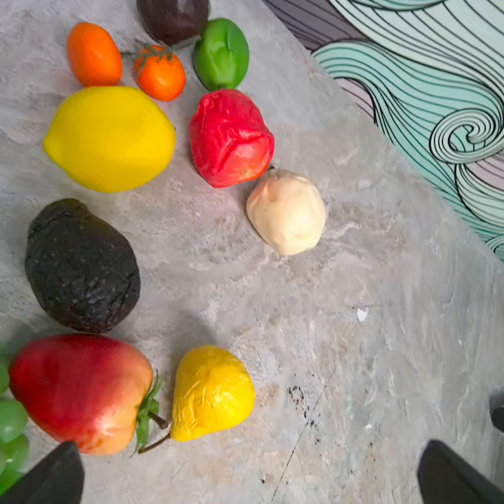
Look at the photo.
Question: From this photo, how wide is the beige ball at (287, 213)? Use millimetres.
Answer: 75 millimetres.

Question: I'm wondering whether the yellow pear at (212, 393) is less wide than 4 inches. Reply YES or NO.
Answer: YES.

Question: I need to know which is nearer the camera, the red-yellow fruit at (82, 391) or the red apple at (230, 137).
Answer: The red-yellow fruit.

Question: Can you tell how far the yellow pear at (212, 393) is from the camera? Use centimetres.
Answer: 22.2 centimetres.

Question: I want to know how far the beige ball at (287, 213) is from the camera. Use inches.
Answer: 11.7 inches.

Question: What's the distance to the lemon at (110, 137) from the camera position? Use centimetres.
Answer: 21.5 centimetres.

